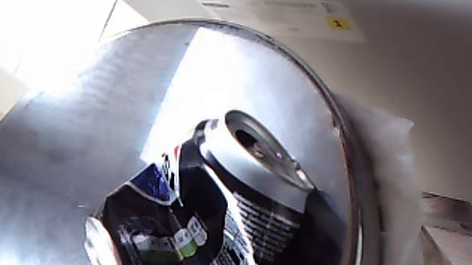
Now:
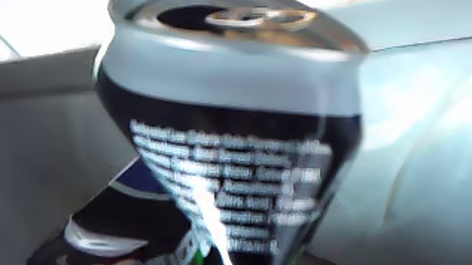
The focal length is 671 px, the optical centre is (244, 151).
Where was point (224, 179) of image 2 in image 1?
moved
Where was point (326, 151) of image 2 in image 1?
moved
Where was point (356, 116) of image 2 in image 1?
moved
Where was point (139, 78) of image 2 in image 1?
moved
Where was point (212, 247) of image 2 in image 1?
moved
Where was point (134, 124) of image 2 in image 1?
moved
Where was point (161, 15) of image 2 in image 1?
moved
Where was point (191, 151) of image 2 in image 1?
moved
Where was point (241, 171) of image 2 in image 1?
moved
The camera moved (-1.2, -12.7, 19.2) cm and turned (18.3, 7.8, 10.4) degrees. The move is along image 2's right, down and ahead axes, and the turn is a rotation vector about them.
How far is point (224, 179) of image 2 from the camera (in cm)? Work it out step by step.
Same point in image 1: it moved, so can't triangulate
Depth: about 11.2 cm
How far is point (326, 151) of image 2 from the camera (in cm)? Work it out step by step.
Same point in image 1: it moved, so can't triangulate
Depth: about 10.8 cm
